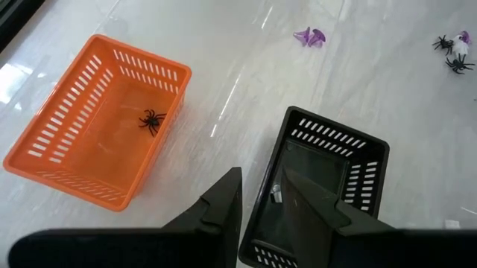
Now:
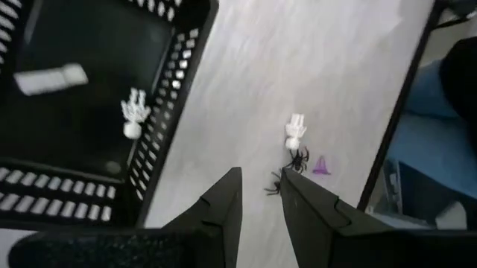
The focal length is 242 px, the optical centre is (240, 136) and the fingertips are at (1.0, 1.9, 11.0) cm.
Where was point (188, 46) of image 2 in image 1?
[369, 171]
